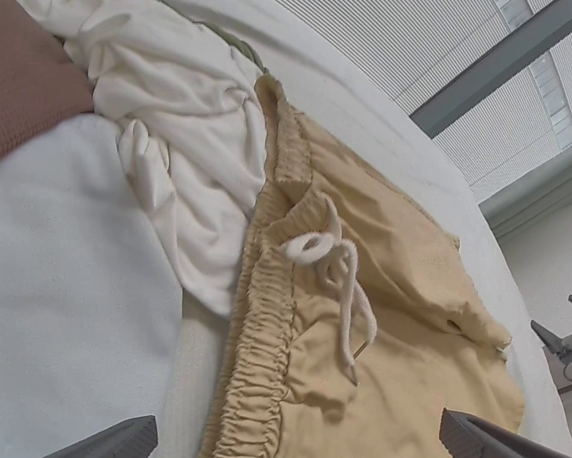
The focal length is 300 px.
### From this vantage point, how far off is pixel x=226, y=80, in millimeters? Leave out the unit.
192

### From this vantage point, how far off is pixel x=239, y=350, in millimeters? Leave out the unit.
128

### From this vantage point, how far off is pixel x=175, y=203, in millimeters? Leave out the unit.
145

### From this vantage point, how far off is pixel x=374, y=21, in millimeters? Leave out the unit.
1055

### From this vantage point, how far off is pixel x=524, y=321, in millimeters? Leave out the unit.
750

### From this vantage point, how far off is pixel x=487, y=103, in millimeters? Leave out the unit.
1277

